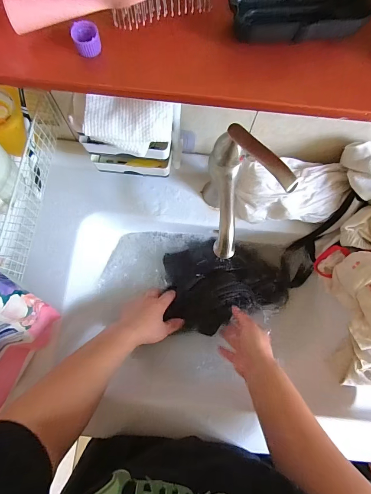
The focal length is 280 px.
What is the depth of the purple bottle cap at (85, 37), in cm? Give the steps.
Edge pixels: (86, 20), (86, 58)
Actual size: about 3.1 cm
Apparent size = 58 - 20 = 38 px
Depth = focal length * actual size / apparent size = 280 * 3.1 / 38 = 22.8 cm
